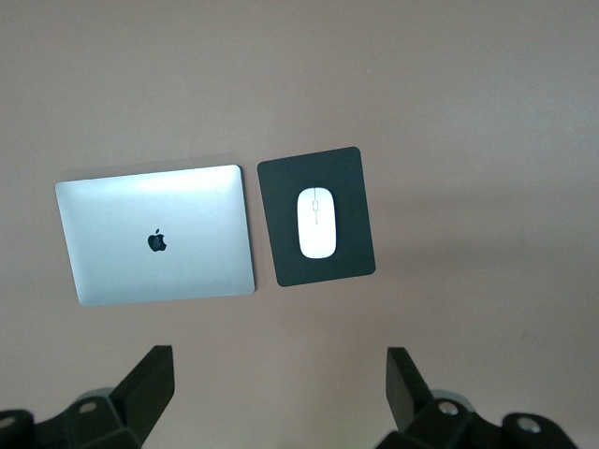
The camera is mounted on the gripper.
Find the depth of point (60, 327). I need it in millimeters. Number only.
631
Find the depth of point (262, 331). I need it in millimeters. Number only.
622
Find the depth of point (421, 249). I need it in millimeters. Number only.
591
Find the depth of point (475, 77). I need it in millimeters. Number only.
544
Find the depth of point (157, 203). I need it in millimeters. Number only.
582
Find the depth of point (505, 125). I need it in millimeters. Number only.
555
